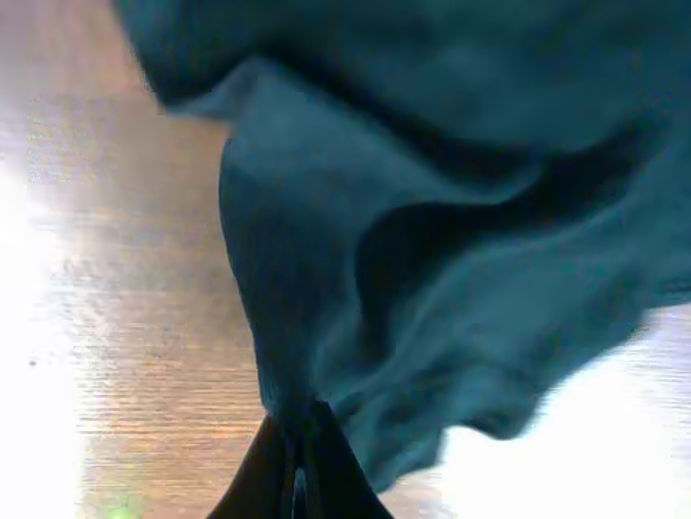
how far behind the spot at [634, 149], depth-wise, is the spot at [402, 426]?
0.039 m
